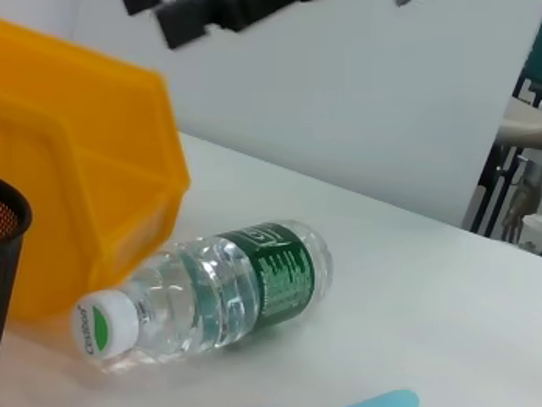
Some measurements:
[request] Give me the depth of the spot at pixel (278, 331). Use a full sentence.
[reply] The z-distance from the camera to the spot at pixel (278, 331) is 57 cm.
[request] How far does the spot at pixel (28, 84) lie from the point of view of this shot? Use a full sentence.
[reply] From the viewpoint of this photo, the spot at pixel (28, 84) is 57 cm away.
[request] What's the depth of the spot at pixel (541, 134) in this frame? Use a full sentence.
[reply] The camera sees the spot at pixel (541, 134) at a depth of 144 cm.
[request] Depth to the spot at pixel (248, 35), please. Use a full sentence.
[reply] The depth of the spot at pixel (248, 35) is 85 cm.
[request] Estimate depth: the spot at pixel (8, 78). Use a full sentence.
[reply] Seen from the camera, the spot at pixel (8, 78) lies at a depth of 57 cm.
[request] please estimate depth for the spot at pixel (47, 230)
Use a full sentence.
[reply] The estimated depth of the spot at pixel (47, 230) from the camera is 47 cm.
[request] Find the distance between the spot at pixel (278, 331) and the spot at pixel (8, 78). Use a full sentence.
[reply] The spot at pixel (278, 331) and the spot at pixel (8, 78) sit about 22 cm from each other.
